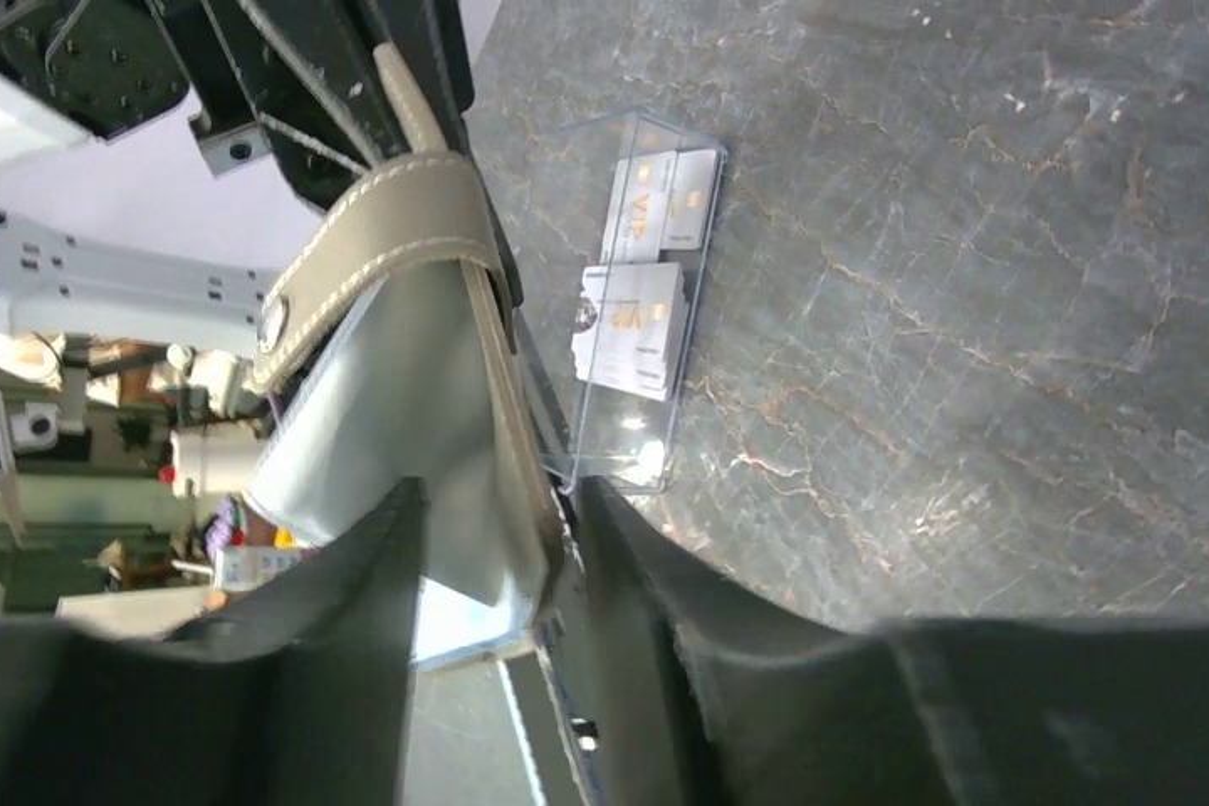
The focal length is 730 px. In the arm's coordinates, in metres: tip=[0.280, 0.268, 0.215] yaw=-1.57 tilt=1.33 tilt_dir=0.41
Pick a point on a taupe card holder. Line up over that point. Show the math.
Taupe card holder: at (410, 407)
Where the gripper would land: (1000, 516)
Gap right in the image ≈ 0.005 m (as if seen from straight overhead; perspective puts the point's pixel left of the landing spot)
Gap up in the image ≈ 0.014 m
Image right, in the arm's axes = (cos(yaw), sin(yaw)) = (cos(-1.57), sin(-1.57)) = (0.001, -1.000)
Image up, in the arm's axes = (-sin(yaw), cos(yaw)) = (1.000, 0.001)
Move = gap right × image right + gap up × image up = 0.005 × (0.001, -1.000) + 0.014 × (1.000, 0.001) = (0.014, -0.005) m
New position = tip + move = (0.280, 0.268) + (0.014, -0.005) = (0.294, 0.263) m
Distance to move = √(0.014² + (-0.005)²) = 0.015 m
Lined up before moving (within 0.02 m)? 0.015 < 0.02, so yes
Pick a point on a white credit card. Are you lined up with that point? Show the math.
White credit card: at (697, 163)
Where the gripper would land: (1000, 516)
Gap right in the image ≈ -0.122 m
Gap up in the image ≈ 0.196 m
Image right, in the arm's axes = (cos(yaw), sin(yaw)) = (cos(-1.57), sin(-1.57)) = (0.001, -1.000)
Image up, in the arm's axes = (-sin(yaw), cos(yaw)) = (1.000, 0.001)
Move = gap right × image right + gap up × image up = -0.122 × (0.001, -1.000) + 0.196 × (1.000, 0.001) = (0.196, 0.122) m
New position = tip + move = (0.280, 0.268) + (0.196, 0.122) = (0.476, 0.390) m
Distance to move = √(0.196² + 0.122²) = 0.231 m
Lined up (within 0.02 m)? 0.231 ≥ 0.02, so no
